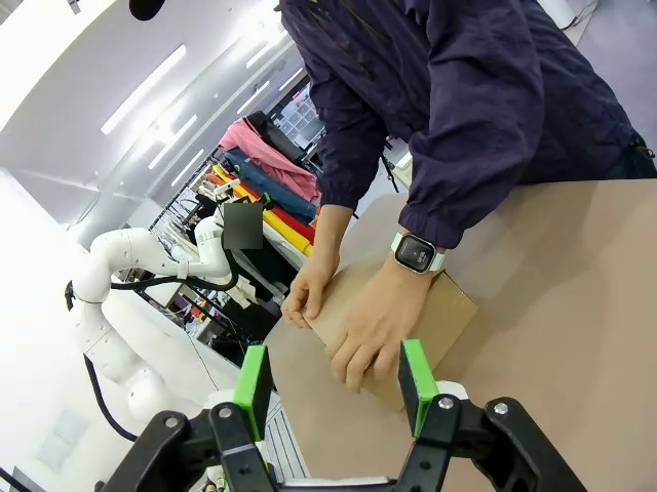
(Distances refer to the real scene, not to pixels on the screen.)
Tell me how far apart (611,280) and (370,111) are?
540mm

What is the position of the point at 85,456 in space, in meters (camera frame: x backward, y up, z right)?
(-1.463, -1.076, -1.299)

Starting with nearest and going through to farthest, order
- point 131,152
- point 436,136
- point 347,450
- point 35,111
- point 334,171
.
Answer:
point 436,136
point 347,450
point 334,171
point 35,111
point 131,152

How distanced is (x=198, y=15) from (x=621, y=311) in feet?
11.676

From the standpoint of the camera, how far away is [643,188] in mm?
343

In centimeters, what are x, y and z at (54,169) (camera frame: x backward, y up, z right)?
(-241.5, 70.4, -226.4)

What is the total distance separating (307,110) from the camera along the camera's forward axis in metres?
6.995

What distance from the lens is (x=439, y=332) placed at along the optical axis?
0.467m

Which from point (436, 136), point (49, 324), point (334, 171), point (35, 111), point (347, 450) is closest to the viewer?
point (436, 136)

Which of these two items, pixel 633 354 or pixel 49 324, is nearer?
pixel 633 354

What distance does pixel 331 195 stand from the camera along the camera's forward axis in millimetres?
706

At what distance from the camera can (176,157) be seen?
5620 millimetres

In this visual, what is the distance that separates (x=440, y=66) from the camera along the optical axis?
0.389 metres

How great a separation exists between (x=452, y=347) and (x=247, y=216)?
708mm

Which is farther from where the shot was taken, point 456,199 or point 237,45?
point 237,45

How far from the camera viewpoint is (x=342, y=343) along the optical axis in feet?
1.519

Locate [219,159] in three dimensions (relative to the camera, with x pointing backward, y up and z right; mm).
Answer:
(-2074, 564, -651)

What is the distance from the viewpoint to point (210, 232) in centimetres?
103.1

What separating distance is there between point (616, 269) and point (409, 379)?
13.95 inches

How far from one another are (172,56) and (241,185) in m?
1.918

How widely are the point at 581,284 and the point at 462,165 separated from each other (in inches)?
7.74

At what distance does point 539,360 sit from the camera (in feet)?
1.140

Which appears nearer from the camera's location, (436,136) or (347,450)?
(436,136)
